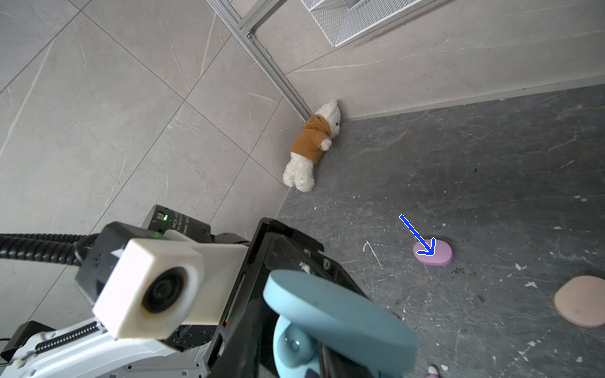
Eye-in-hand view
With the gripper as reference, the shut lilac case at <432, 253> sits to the right.
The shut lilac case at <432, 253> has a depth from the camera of 0.379 m.
